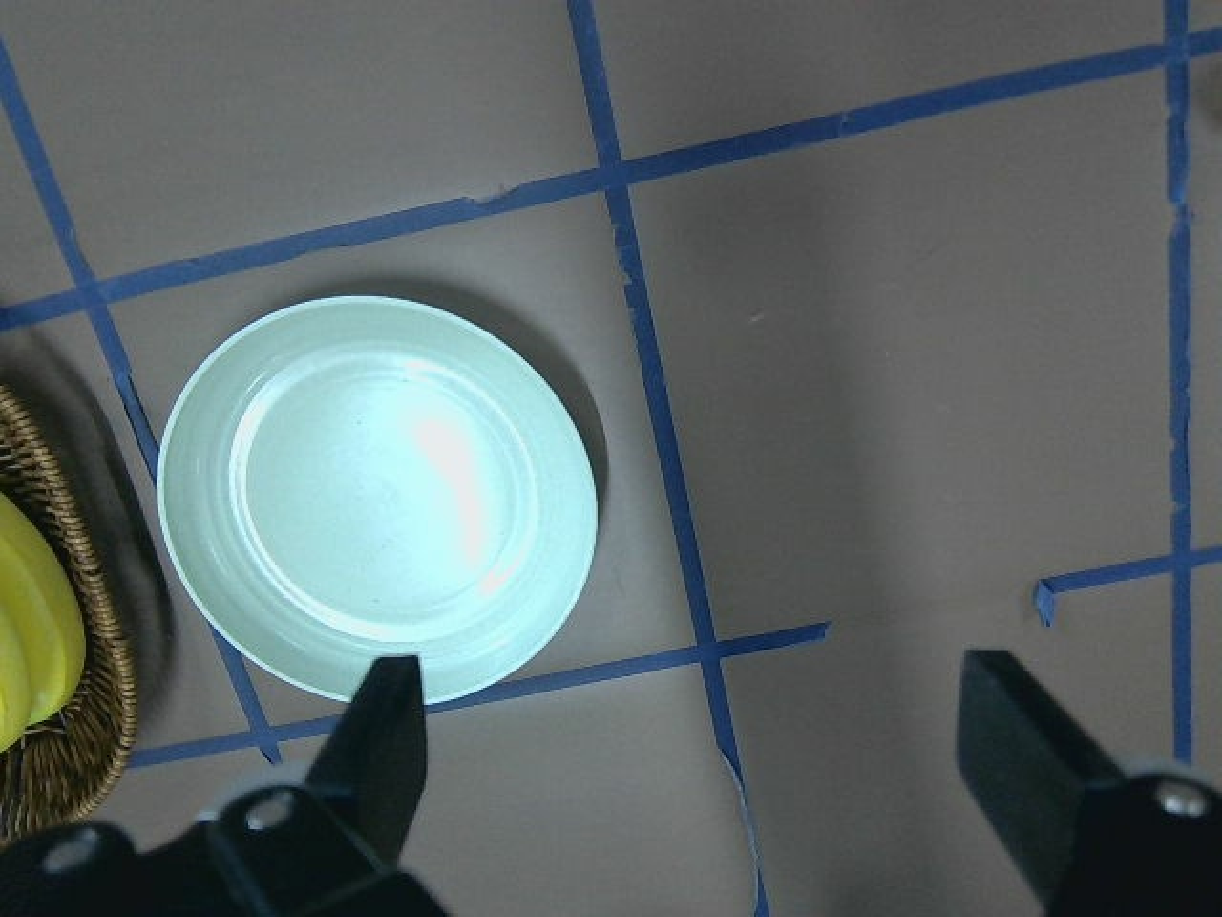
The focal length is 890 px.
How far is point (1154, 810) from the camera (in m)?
0.097
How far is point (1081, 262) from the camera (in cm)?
39.4
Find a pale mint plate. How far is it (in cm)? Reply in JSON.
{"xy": [375, 482], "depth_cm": 41.7}
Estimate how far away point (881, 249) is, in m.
0.392
